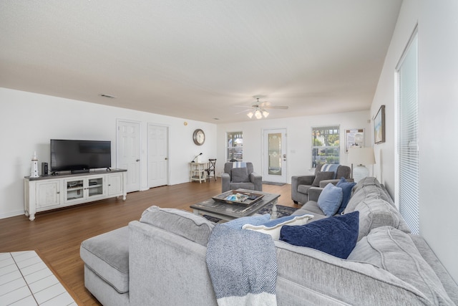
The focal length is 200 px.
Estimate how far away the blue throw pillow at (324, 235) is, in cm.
94.7
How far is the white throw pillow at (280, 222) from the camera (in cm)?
106.2
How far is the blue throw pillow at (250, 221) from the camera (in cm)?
121.3
